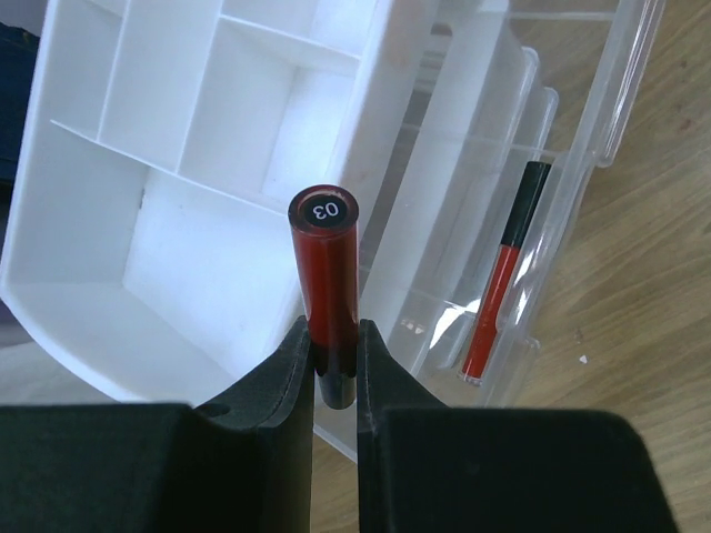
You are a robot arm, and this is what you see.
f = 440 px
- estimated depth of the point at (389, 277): 240 mm
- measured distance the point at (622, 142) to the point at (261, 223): 257 mm
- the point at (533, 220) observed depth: 176 mm
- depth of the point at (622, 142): 300 mm
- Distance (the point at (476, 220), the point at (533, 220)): 99 mm
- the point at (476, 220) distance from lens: 275 mm
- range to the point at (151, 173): 259 mm
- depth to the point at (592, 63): 312 mm
